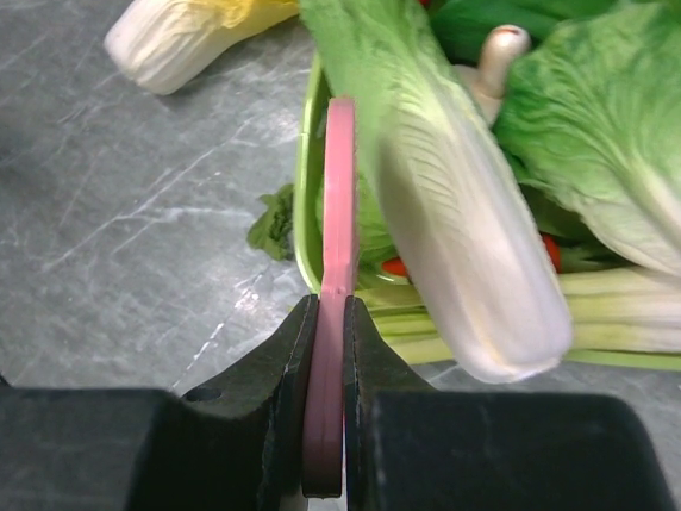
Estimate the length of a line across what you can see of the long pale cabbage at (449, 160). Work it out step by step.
Real span ~ 7.7 cm
Endpoints: (373, 197), (493, 140)
Span in pixels = sqrt((493 - 373)**2 + (197 - 140)**2) = 133 px
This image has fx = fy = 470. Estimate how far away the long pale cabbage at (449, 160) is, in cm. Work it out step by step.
Depth = focal length * real span / span in pixels = 470 * 7.7 / 133 = 27.2 cm
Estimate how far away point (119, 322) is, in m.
0.477
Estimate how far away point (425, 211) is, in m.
0.259
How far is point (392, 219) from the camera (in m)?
0.282
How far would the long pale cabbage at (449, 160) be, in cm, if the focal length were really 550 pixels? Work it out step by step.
Depth = focal length * real span / span in pixels = 550 * 7.7 / 133 = 31.8 cm
